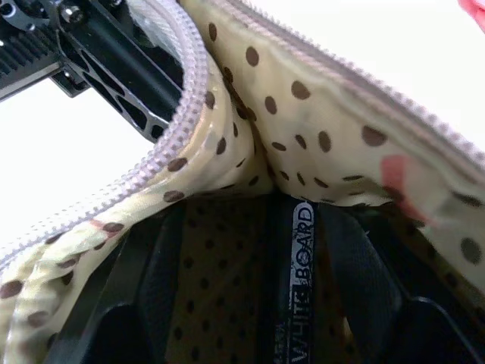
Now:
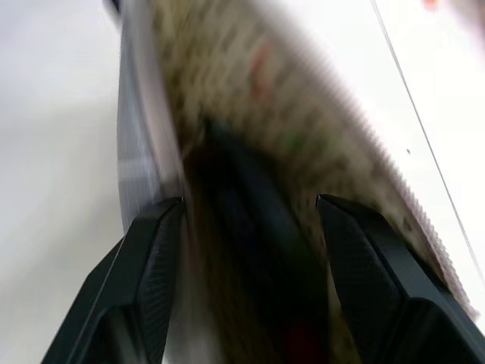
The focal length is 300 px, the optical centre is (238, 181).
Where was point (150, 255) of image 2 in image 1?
on the gripper
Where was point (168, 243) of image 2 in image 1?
on the gripper
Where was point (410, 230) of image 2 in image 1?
on the gripper
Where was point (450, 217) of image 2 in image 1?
out of view
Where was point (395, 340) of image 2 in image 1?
on the gripper
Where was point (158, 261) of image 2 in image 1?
on the gripper
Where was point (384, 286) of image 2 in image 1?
on the gripper
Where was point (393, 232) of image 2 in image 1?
on the gripper
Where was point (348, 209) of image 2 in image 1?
on the gripper
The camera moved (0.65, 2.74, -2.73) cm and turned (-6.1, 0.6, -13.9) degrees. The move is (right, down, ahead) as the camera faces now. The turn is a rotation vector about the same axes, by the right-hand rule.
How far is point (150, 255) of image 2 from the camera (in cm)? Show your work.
Same point in image 1: it moves with the camera, so can't triangulate
Estimated depth ≈ 6.5 cm
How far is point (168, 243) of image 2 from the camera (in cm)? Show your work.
Same point in image 1: it moves with the camera, so can't triangulate
Estimated depth ≈ 7.8 cm
